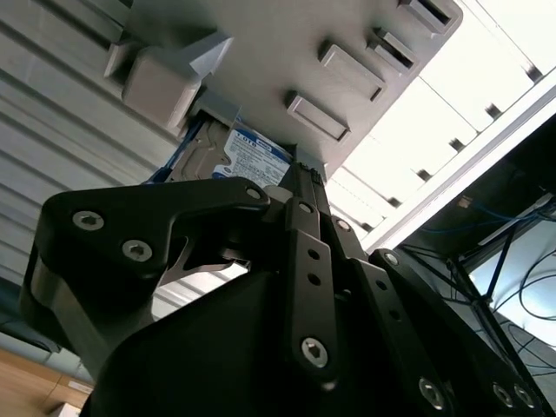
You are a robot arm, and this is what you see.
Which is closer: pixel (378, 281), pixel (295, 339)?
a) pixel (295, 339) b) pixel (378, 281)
a) pixel (295, 339)
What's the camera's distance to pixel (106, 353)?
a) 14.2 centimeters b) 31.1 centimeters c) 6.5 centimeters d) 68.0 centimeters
c) 6.5 centimeters
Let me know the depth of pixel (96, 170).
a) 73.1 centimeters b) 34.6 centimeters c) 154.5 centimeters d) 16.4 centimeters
b) 34.6 centimeters
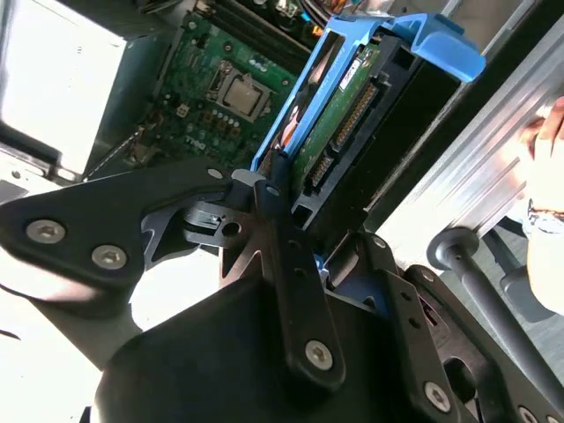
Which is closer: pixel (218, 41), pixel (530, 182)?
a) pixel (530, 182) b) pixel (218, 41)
b) pixel (218, 41)
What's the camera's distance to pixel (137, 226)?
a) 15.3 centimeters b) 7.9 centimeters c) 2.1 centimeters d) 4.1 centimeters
b) 7.9 centimeters
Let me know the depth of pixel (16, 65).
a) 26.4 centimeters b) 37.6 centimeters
a) 26.4 centimeters
